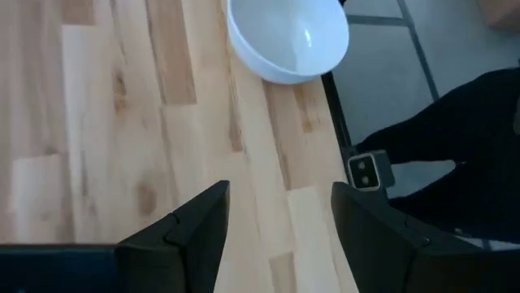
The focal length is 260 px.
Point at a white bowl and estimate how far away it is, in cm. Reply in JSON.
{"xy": [288, 32], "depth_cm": 35.0}
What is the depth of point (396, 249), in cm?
6.3
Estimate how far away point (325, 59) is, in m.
0.322
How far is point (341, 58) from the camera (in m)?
0.304
